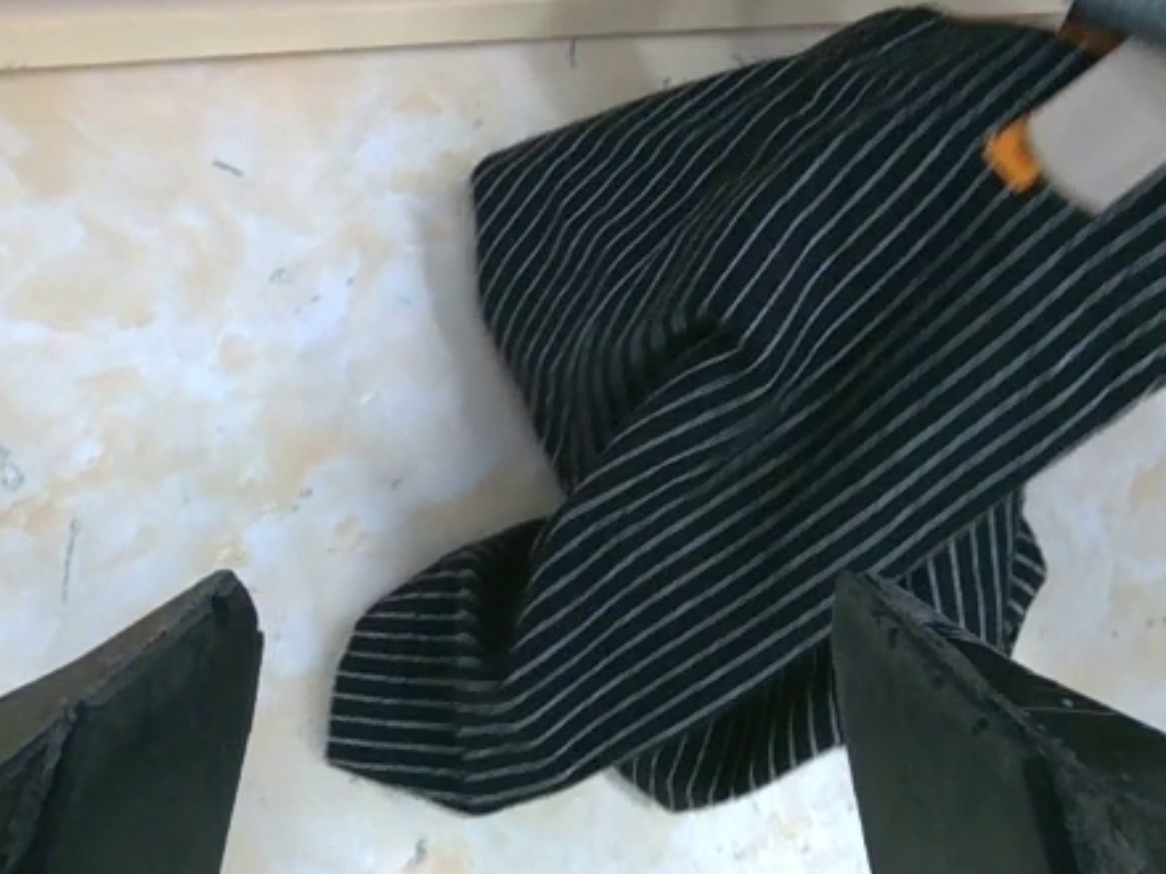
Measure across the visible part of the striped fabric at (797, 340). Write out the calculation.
Physical span ≈ 19.6 cm
Opposite edges: (423, 792), (1051, 36)
Apparent span = √((1051 - 423)² + (792 - 36)²) = 983 px
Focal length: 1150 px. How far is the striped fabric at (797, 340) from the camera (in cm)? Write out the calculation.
Depth = focal length × physical span / apparent span = 1150 × 19.6 / 983 = 22.9 cm
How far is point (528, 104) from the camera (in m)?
0.311
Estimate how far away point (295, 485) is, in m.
0.279
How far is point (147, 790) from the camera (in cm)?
10.7
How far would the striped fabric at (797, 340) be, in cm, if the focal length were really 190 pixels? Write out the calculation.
Depth = focal length × physical span / apparent span = 190 × 19.6 / 983 = 3.8 cm
